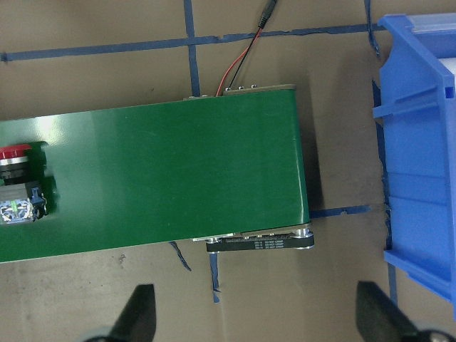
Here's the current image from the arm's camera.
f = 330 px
[request] Distance, please: fingertips to the red-capped button.
[reply] The red-capped button is 29.8 cm away.
